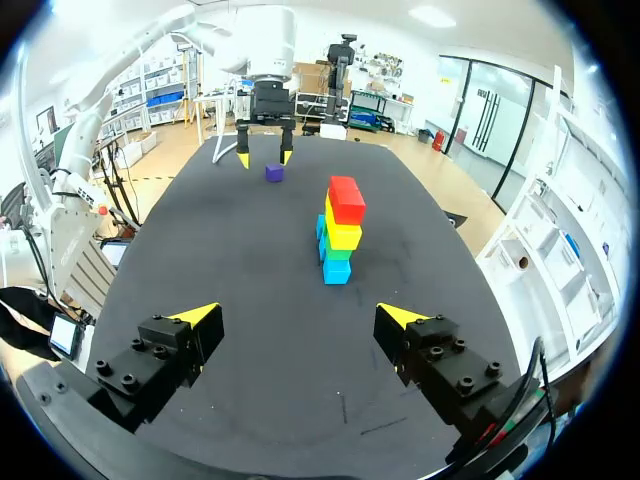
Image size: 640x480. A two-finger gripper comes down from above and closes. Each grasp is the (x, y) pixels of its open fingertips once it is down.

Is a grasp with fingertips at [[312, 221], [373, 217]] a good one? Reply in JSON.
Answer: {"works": true}

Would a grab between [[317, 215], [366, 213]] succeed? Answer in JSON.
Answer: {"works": true}

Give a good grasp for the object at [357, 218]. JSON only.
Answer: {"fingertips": [[319, 209], [365, 214]]}

